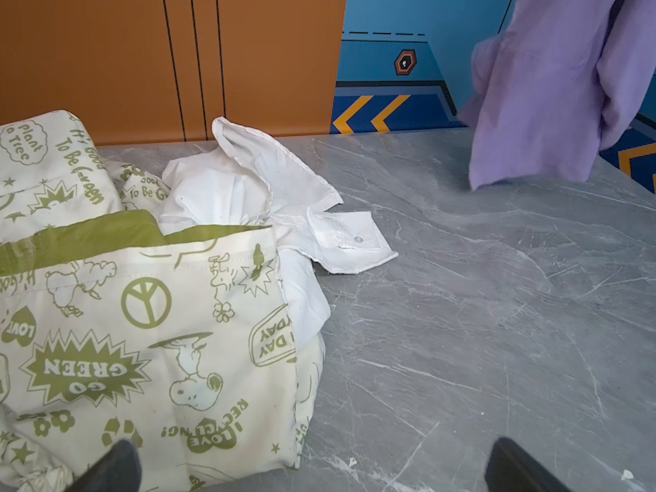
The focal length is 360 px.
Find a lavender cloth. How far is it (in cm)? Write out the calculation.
Position in the image: (558, 78)
Edges: (504, 31), (647, 88)
Apparent size = √((647 − 504)² + (88 − 31)²) = 154 px
Real size ≈ 18.9 cm
Depth = focal length × real size ÷ apparent size = 360 × 18.9 ÷ 154 = 44.2 cm
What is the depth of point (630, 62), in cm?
43.7
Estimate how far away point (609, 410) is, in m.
0.358
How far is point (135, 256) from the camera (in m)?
0.232
